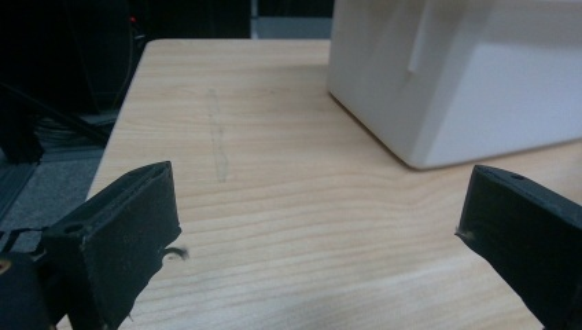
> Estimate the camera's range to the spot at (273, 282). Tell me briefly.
The range from the camera to the spot at (273, 282) is 14 centimetres.
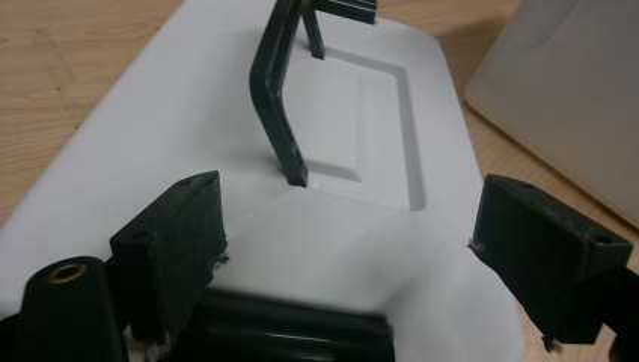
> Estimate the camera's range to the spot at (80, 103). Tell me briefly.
The range from the camera to the spot at (80, 103) is 16 centimetres.
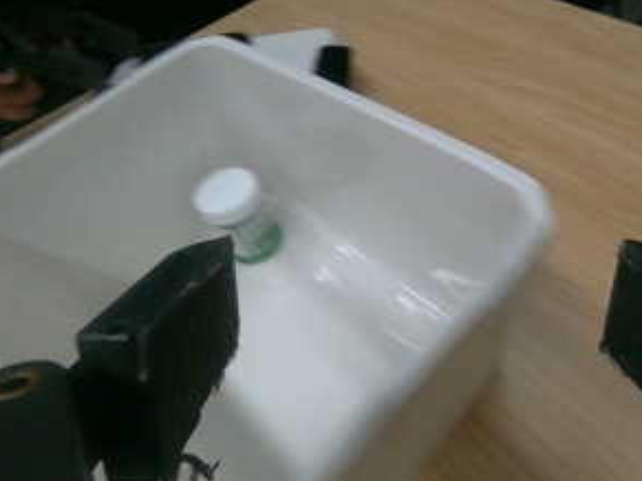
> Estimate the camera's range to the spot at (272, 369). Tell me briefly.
The range from the camera to the spot at (272, 369) is 29 centimetres.
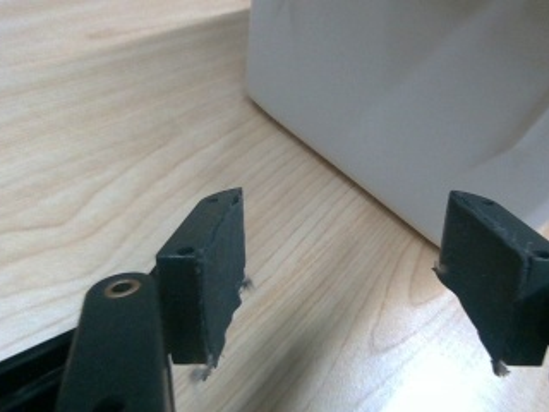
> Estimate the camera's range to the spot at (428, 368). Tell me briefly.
The range from the camera to the spot at (428, 368) is 14 centimetres.
